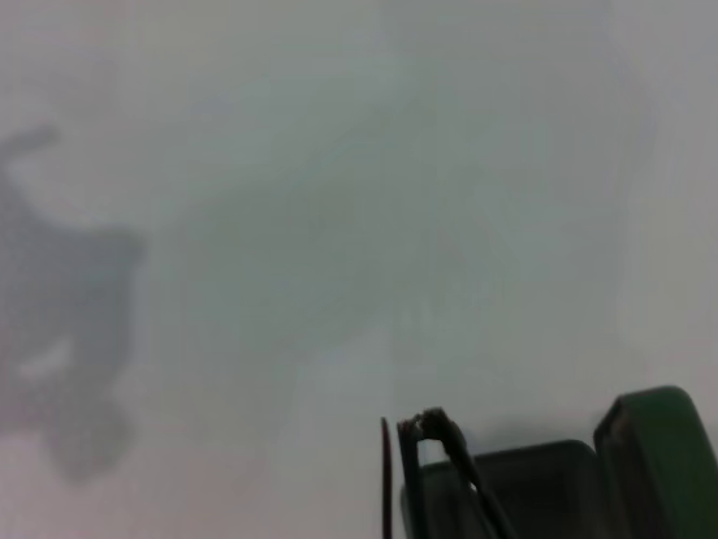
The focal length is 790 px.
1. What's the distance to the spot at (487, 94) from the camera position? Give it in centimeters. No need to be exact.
~38 cm
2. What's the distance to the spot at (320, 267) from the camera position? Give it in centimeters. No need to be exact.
~34 cm
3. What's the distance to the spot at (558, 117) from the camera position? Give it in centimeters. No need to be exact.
~38 cm
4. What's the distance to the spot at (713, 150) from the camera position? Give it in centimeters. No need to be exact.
~39 cm
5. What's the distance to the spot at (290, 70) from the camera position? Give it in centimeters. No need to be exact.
~37 cm
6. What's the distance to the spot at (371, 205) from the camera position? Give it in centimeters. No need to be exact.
~35 cm
